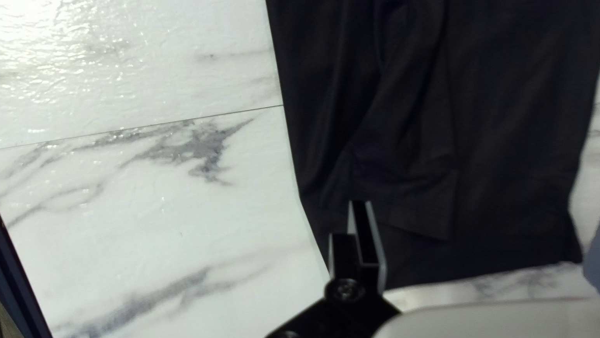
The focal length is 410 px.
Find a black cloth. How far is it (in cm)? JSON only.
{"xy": [438, 89], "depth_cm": 31.6}
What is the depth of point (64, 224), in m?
0.313
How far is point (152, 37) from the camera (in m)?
0.279
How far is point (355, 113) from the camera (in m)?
0.311
